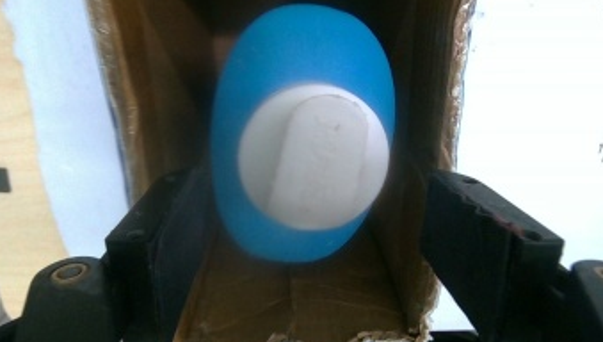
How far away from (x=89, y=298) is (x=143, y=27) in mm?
114

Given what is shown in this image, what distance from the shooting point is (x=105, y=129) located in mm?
283

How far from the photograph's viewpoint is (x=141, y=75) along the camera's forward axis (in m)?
0.14

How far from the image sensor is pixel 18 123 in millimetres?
290

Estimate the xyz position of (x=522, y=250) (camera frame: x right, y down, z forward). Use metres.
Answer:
(0.040, 0.014, 0.072)

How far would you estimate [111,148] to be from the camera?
0.29 meters

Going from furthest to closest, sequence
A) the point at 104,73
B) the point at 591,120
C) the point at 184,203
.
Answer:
the point at 591,120 > the point at 104,73 > the point at 184,203

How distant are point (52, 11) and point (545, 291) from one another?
0.30 metres

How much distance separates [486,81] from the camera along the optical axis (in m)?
0.28

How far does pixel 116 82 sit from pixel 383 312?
12.8 centimetres

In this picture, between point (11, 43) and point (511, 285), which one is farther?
point (11, 43)

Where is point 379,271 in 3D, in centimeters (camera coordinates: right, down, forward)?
(3.4, 4.4, 17.1)

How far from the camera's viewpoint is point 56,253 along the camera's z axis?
0.34 meters

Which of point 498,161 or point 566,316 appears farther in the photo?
point 498,161

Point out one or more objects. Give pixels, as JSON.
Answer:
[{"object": "blue bottle", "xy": [303, 134]}]

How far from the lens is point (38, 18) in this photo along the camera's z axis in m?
0.25

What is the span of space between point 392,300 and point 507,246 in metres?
0.09

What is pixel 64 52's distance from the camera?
0.26 m
